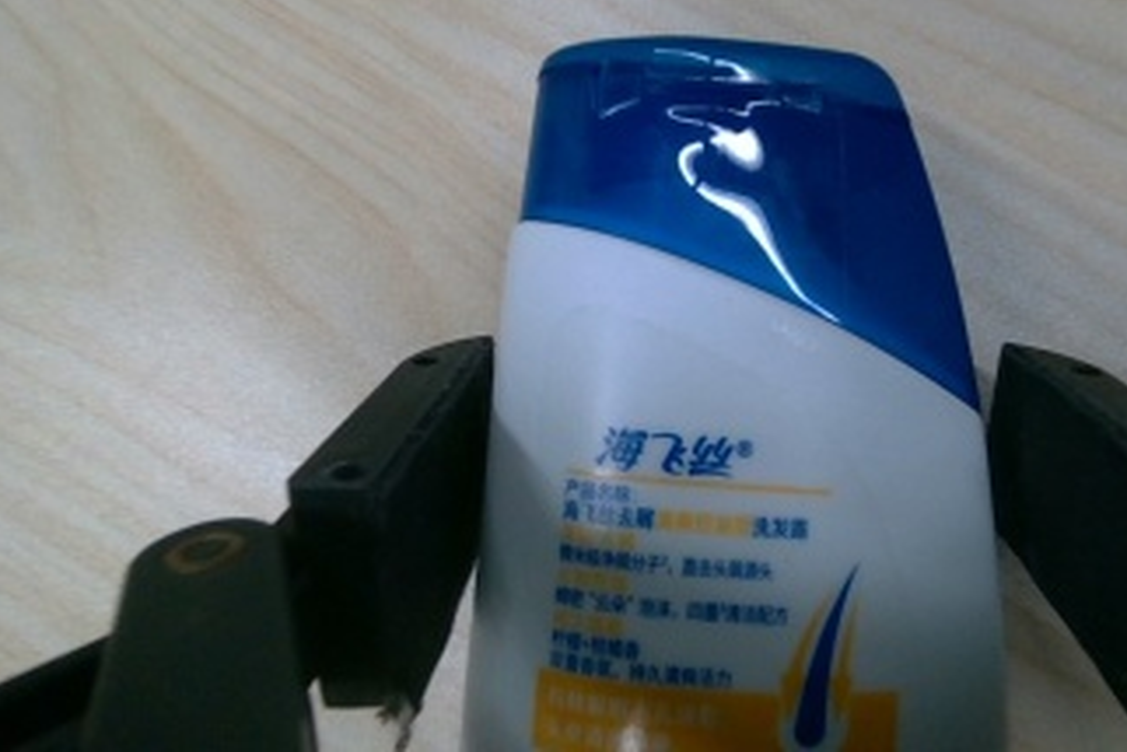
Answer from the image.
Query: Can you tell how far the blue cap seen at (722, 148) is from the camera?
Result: 2.7 in
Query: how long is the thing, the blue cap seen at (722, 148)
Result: 1.8 in
